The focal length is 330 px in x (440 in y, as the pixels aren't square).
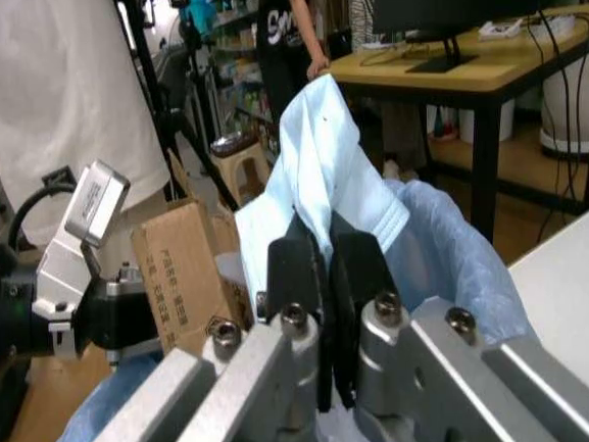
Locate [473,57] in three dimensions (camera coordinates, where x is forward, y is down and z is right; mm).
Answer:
(1137, -414, 603)

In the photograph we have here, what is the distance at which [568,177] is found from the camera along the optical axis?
1929 millimetres

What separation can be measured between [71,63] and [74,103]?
46 millimetres

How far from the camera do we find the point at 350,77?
4.735 ft

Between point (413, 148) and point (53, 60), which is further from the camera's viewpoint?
point (413, 148)

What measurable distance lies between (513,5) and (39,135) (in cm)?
113.9

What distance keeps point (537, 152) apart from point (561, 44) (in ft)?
4.625

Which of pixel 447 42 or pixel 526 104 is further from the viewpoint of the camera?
pixel 526 104

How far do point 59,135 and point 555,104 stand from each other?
2479mm

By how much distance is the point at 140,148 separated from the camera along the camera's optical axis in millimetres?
569

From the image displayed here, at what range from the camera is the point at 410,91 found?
3.846 ft

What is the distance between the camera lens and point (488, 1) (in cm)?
97.2

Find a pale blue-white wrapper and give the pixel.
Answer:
[318,172]

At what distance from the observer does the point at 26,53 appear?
1.575ft

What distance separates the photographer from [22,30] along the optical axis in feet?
1.552

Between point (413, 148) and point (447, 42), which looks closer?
point (447, 42)

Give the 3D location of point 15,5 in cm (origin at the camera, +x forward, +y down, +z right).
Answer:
(46.5, -23.8, -41.1)

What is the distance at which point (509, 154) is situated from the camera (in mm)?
2300
